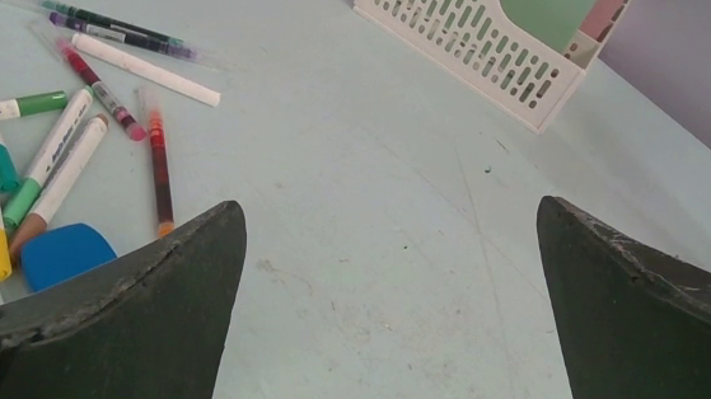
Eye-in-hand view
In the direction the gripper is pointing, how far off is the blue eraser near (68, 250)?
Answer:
0.064 m
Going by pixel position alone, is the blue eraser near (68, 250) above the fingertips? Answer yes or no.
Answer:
no
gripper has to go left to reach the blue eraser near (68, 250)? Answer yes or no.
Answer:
yes
